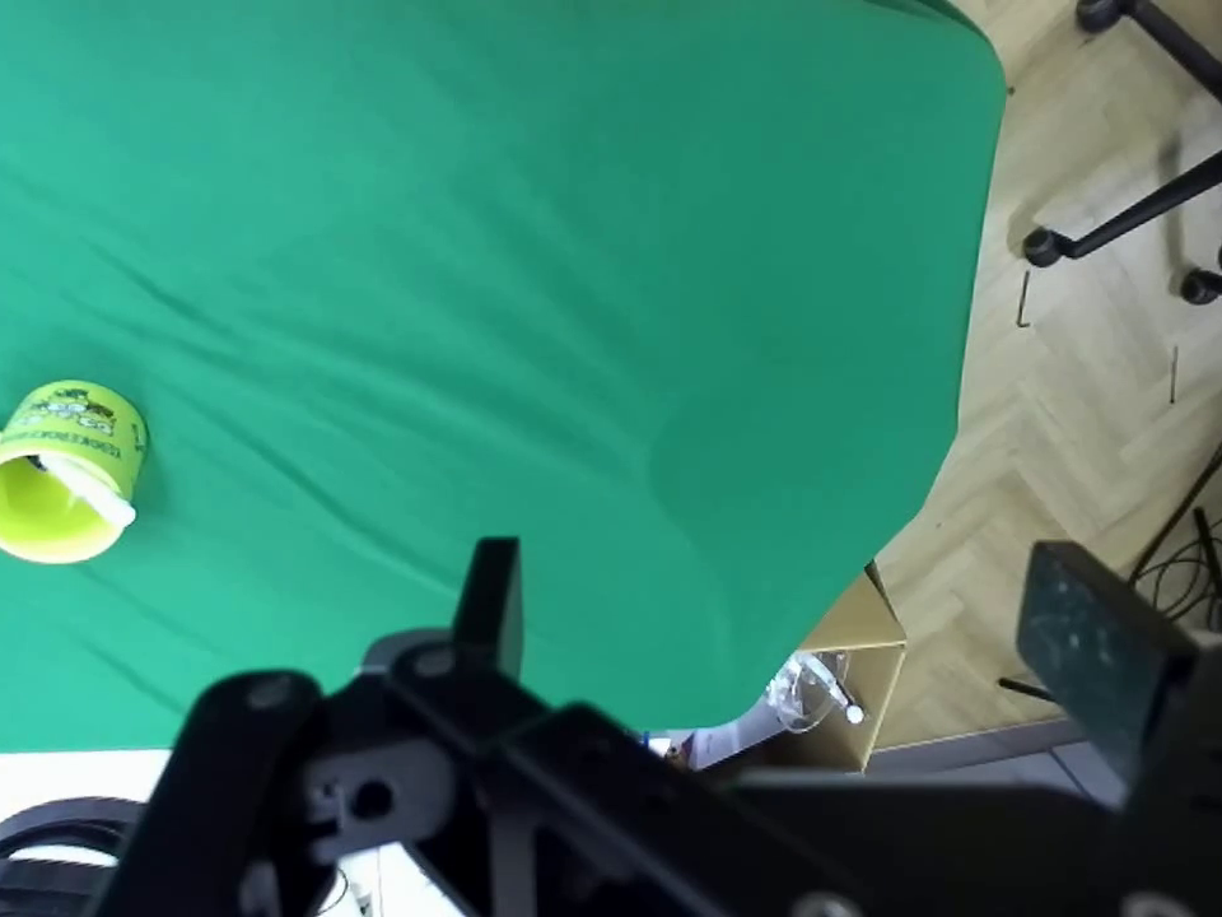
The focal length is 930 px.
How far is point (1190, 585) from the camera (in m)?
2.39
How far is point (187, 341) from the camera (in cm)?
64.5
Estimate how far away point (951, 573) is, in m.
2.14
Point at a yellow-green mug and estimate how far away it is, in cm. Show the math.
Location: (74, 422)
Opposite edges: (10, 416), (93, 555)
Apparent size = sqrt((93 - 10)^2 + (555 - 416)^2) = 162 px
Physical size: about 10.2 cm
Distance from the camera = focal length * physical size / apparent size = 930 * 10.2 / 162 = 58.6 cm
